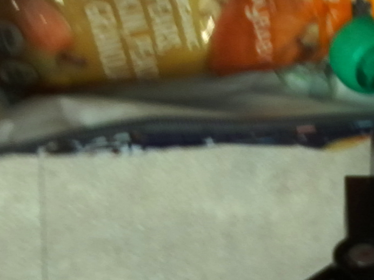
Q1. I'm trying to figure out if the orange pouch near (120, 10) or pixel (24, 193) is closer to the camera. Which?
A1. The orange pouch near (120, 10)

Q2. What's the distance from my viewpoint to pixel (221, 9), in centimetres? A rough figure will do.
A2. Approximately 22 cm

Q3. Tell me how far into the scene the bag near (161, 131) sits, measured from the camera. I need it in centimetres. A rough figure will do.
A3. Approximately 20 cm

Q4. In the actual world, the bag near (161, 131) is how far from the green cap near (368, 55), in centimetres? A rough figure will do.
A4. Approximately 9 cm

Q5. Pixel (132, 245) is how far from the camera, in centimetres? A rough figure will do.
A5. Approximately 32 cm

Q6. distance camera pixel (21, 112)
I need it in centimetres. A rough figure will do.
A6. Approximately 19 cm

